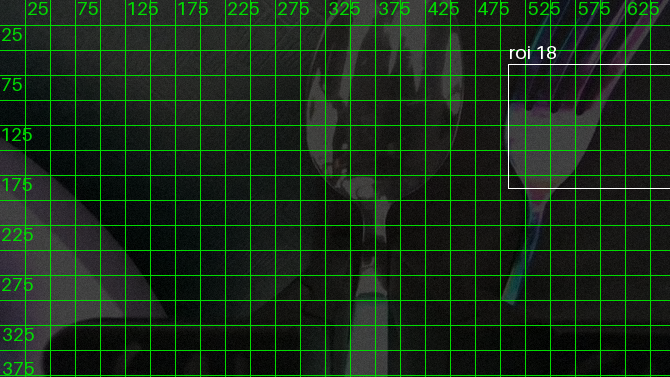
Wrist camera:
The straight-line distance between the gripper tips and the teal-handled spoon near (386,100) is 0.05 m.
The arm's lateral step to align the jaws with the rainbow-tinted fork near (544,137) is 0.05 m right.
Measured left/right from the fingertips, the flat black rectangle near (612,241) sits 0.07 m right.
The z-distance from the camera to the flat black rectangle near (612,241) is 0.10 m.
